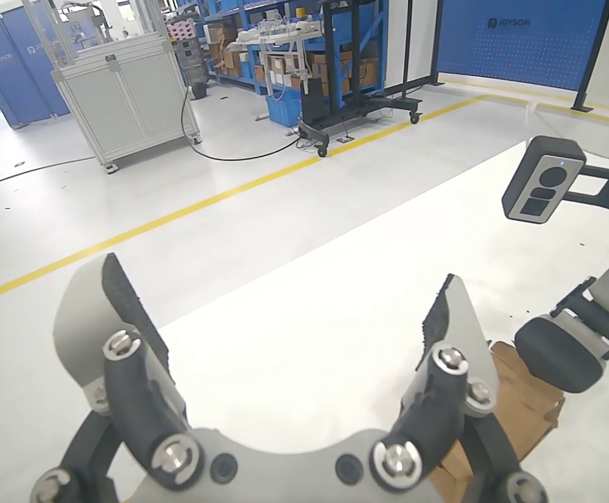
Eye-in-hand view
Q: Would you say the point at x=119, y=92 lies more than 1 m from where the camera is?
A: Yes
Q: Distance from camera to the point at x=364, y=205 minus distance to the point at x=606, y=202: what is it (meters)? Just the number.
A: 1.45
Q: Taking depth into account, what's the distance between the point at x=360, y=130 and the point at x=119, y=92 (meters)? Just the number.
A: 2.11
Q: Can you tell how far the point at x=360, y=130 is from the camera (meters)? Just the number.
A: 2.60
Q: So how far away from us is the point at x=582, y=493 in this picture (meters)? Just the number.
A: 0.23
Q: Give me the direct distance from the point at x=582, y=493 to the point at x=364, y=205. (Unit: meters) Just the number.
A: 1.54
